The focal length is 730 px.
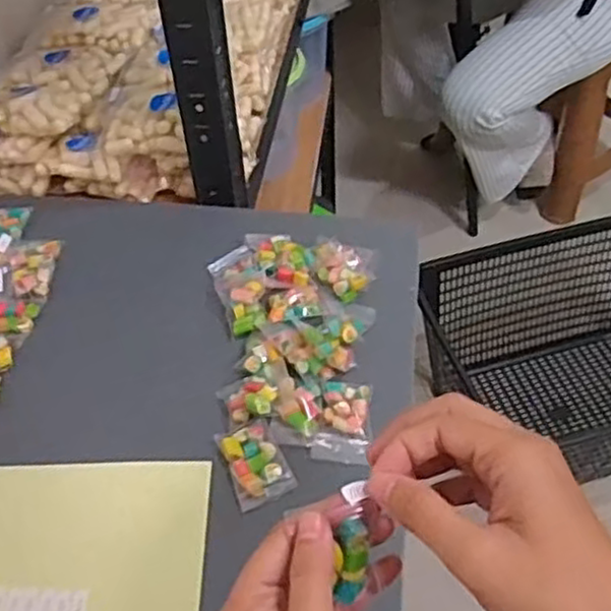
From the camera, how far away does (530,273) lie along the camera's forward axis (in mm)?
1625

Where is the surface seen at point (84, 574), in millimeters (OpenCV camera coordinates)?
(-128, 156, 432)

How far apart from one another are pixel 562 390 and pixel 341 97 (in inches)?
43.76

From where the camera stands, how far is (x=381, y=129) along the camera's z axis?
87.93 inches

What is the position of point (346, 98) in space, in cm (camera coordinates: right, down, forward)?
(12.5, -63.6, 221.2)

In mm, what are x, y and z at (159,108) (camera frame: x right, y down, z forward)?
(-134, -181, 663)

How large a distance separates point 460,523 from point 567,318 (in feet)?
4.936

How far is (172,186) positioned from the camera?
0.697 meters

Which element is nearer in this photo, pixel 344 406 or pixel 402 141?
pixel 344 406

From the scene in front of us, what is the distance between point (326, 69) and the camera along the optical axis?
4.954ft

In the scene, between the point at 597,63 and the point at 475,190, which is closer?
the point at 597,63

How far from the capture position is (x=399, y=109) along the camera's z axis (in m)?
2.170

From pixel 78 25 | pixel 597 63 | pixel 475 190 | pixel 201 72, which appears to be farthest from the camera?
pixel 475 190

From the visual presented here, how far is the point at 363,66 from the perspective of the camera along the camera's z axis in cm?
214.1

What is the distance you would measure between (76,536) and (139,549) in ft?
0.130

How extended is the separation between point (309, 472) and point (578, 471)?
1257mm

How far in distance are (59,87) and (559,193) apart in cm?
157.0

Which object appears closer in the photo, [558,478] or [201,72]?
[558,478]

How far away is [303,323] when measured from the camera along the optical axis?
0.523 m

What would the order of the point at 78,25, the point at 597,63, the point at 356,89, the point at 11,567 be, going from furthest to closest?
the point at 356,89 > the point at 597,63 > the point at 78,25 > the point at 11,567

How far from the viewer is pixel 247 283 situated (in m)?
0.555

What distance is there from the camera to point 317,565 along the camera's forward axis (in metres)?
0.287

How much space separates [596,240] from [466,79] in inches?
17.65
